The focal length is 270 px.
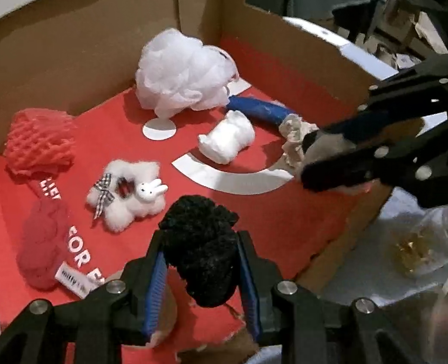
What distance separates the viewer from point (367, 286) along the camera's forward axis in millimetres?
171

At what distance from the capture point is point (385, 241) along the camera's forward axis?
19.2 centimetres

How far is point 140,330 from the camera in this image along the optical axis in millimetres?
63

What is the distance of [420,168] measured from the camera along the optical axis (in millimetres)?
90

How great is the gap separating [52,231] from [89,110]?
15.4 centimetres

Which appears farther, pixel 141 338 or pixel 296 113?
pixel 296 113

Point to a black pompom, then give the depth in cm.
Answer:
(200, 248), 10.0 cm

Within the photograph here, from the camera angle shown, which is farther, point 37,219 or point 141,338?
point 37,219

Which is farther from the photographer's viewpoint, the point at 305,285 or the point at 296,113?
the point at 296,113

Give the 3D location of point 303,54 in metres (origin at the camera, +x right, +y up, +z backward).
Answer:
(0.085, 0.129, -0.241)

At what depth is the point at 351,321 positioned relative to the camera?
0.066m

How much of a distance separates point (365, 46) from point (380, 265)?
187.0 centimetres

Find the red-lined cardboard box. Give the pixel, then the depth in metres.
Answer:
[290, 75], 0.265 metres

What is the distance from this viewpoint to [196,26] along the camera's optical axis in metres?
0.268

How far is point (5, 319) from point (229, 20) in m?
0.372

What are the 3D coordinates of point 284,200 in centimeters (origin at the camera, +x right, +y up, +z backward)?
(4.7, -1.5, -20.4)

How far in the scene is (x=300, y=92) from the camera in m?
0.262

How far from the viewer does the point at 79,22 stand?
0.176 meters

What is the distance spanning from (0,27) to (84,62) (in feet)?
0.310
